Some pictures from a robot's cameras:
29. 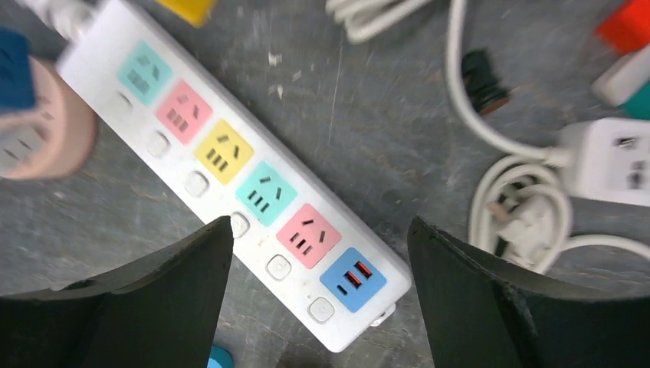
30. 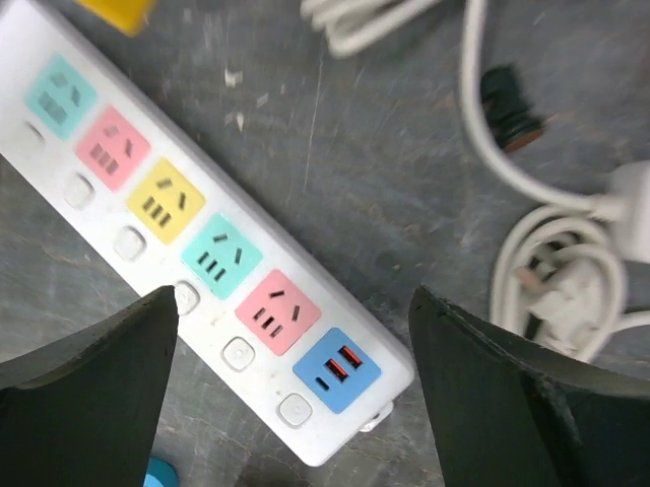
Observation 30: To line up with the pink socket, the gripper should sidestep left.
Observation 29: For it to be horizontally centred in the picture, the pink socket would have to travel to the right.
